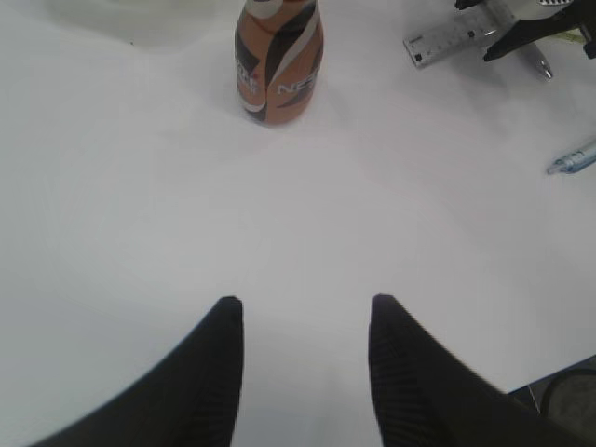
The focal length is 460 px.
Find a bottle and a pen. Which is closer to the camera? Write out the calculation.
Bottle: pixel (277, 32), depth: about 25.6 cm
Pen: pixel (572, 163), depth: about 36.8 cm
Comparison: 25.6 < 36.8
Answer: bottle
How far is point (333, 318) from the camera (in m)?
0.329
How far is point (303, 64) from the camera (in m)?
0.284
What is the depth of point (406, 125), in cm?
37.1
